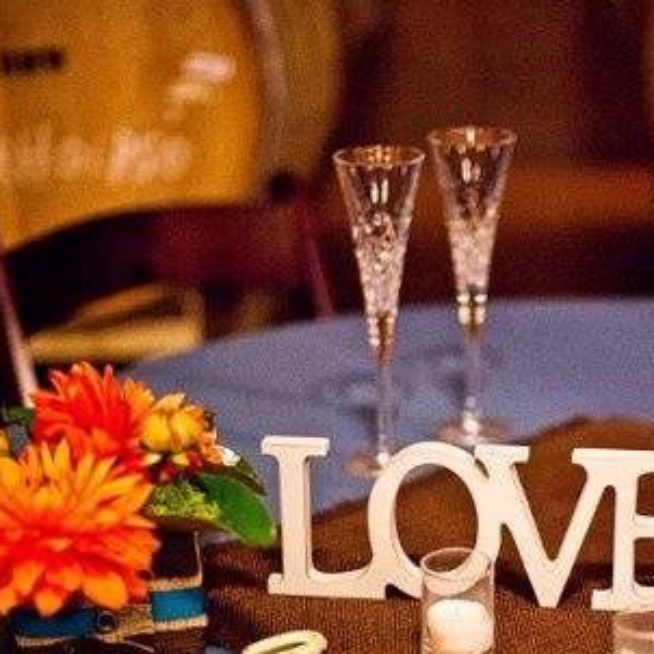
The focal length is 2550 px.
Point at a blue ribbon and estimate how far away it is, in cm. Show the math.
Pixel: (89, 616)
Endpoints: (14, 629), (202, 600)
Apparent span = √((202 - 14)² + (629 - 600)²) = 190 px
True span ≈ 12.9 cm
Distance from the camera = focal length × true span / apparent span = 2550 × 12.9 / 190 = 173.1 cm
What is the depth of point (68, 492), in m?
1.641
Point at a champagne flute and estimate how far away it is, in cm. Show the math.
Pixel: (377, 263)
Endpoints: (373, 475), (377, 146)
Apparent span = √((377 - 373)² + (475 - 146)²) = 329 px
True span ≈ 26.1 cm
Distance from the camera = focal length × true span / apparent span = 2550 × 26.1 / 329 = 202.3 cm
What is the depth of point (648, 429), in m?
2.229
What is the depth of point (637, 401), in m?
2.329
